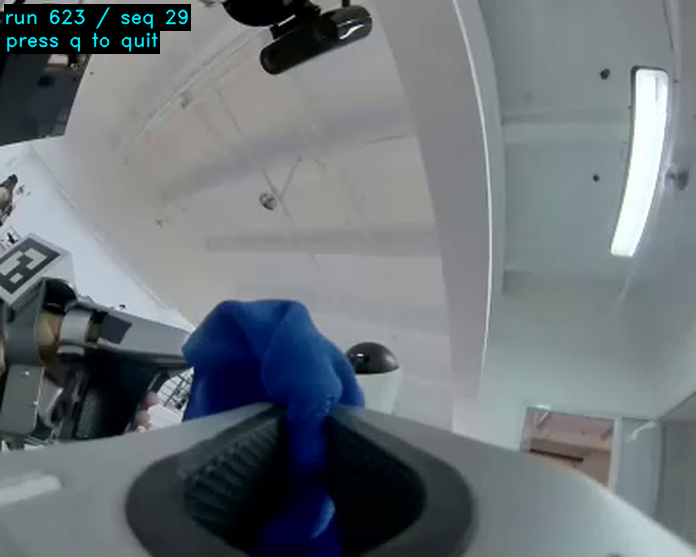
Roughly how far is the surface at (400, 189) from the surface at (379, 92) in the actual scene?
Going straight from the surface at (400, 189) to the surface at (379, 92) covers 93 centimeters.
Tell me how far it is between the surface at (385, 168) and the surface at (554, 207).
A string stretched from the surface at (385, 168) to the surface at (554, 207) would measure 161 centimeters.
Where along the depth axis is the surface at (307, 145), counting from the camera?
The surface at (307, 145) has a depth from the camera of 247 centimeters.
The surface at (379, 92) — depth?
The depth of the surface at (379, 92) is 193 centimeters.
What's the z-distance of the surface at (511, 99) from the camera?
The depth of the surface at (511, 99) is 164 centimeters.
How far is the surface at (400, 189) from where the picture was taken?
In camera coordinates, the surface at (400, 189) has a depth of 256 centimeters.
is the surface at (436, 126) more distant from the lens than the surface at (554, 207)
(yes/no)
no
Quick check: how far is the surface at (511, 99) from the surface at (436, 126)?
The segment joining the surface at (511, 99) and the surface at (436, 126) has a length of 156 centimeters.
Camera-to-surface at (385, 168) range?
In camera coordinates, the surface at (385, 168) has a depth of 244 centimeters.
